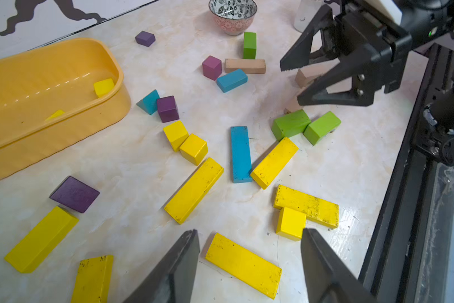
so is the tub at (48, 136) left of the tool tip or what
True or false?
True
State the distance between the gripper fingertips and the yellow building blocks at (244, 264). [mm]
161 millimetres
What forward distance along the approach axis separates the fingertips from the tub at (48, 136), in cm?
16.5 centimetres
